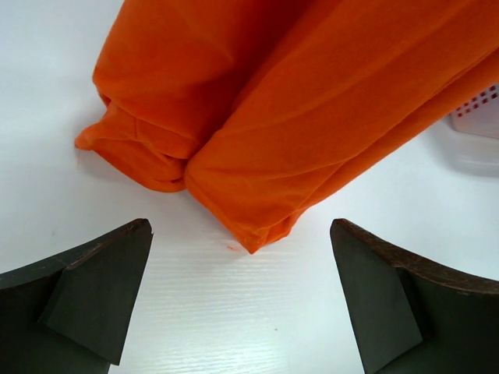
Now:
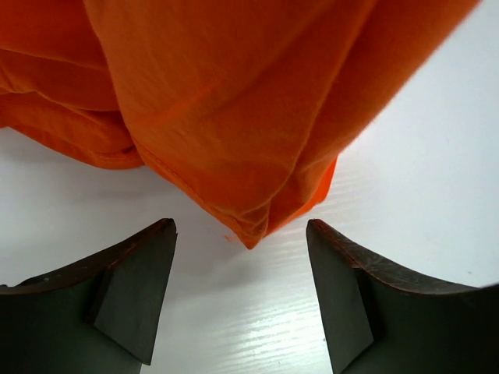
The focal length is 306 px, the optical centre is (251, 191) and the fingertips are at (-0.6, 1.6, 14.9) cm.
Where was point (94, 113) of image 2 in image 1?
[168, 157]
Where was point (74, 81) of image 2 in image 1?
[171, 141]
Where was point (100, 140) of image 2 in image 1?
[162, 172]
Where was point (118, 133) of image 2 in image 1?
[175, 170]
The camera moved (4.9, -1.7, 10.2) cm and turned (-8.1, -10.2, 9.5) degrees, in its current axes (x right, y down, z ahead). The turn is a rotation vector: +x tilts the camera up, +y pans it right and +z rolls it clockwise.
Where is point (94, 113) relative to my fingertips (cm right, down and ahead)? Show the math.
In image 1: (168, 157)
Lens distortion: small
With the camera's turn undone = (168, 157) rotated by (8.1, 10.2, -9.5) degrees = (215, 124)
Disparity in x = 215 - 94 = 121 px
Pixels from centre = 215 - 251 = -36 px
Depth = (focal length * move right - pixels from centre * move ahead) / disparity = (306 * 4.9 - (-36) * 10.2) / 121 = (1499.4 - (-367.2)) / 121 = 1866.6 / 121 = 15.4 cm
Right of the camera = (x - centre x) * depth / focal length = (94 - 251) * 15.4 / 306 = -7.9 cm
Down from the camera = (y - centre y) * depth / focal length = (113 - 191) * 15.4 / 306 = -3.9 cm
From the fingertips = (right, down, depth) - fingertips = (-7.9, -3.9, 15.4) - (-0.6, 1.6, 14.9) = (-7.3, -5.5, 0.5) cm
Is that point where the fingertips would close? no
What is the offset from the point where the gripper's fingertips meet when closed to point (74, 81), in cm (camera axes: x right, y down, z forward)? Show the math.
In image 1: (171, 141)
Lens distortion: small
With the camera's turn undone = (171, 141) rotated by (8.1, 10.2, -9.5) degrees = (215, 107)
Disparity in x = 215 - 74 = 141 px
Pixels from centre = 215 - 251 = -36 px
Depth = (focal length * move right - pixels from centre * move ahead) / disparity = (306 * 4.9 - (-36) * 10.2) / 141 = (1499.4 - (-367.2)) / 141 = 1866.6 / 141 = 13.2 cm
Right of the camera = (x - centre x) * depth / focal length = (74 - 251) * 13.2 / 306 = -7.6 cm
Down from the camera = (y - centre y) * depth / focal length = (81 - 191) * 13.2 / 306 = -4.7 cm
From the fingertips = (right, down, depth) - fingertips = (-7.6, -4.7, 13.2) - (-0.6, 1.6, 14.9) = (-7.0, -6.3, -1.7) cm
Is that point where the fingertips would close? no
